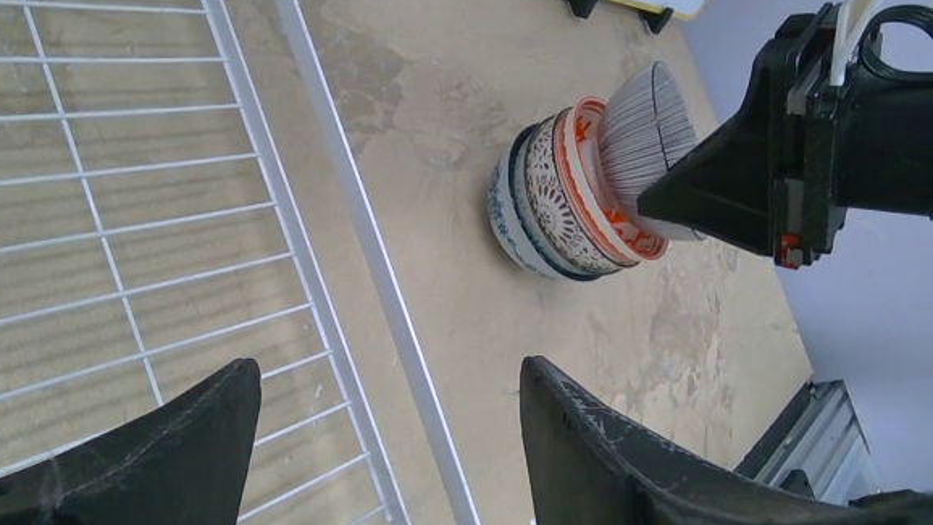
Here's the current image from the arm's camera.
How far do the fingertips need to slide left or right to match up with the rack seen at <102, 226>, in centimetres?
left by 14.0 cm
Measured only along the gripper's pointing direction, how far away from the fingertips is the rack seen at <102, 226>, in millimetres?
127 mm
